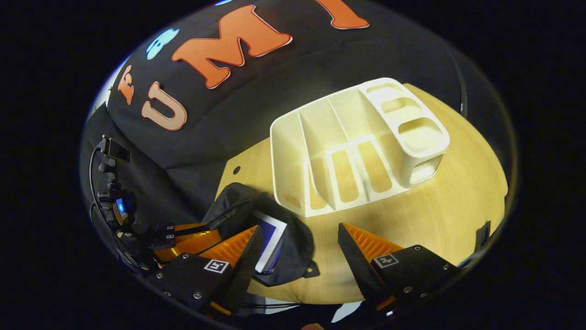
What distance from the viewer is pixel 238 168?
0.696 metres

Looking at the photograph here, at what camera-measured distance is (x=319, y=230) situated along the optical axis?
11.96 inches

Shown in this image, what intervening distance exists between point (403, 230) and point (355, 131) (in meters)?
0.316

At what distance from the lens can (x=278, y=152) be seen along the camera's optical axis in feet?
1.162

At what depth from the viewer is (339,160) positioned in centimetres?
39.6

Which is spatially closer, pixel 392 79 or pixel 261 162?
pixel 392 79

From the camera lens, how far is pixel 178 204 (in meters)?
0.685

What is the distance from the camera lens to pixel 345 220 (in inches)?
11.23

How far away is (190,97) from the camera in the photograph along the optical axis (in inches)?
16.01

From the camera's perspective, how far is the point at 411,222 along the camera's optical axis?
0.651 feet

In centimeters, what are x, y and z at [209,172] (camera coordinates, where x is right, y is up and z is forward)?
(-58.4, -2.3, 89.6)

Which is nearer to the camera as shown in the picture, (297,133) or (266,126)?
(297,133)

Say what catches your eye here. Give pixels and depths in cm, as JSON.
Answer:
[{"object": "book", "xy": [272, 243], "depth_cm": 31.2}, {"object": "white bookshelf", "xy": [357, 142], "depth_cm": 39.9}, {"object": "schoolbag", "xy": [297, 247], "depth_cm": 27.5}]

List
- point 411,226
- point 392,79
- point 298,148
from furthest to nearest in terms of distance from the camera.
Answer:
point 298,148
point 392,79
point 411,226

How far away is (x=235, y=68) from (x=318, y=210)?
1.812 feet

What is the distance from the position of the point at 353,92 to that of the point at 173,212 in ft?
3.368

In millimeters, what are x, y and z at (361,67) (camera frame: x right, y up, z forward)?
(240, 411, 359)

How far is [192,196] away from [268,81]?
94.8cm
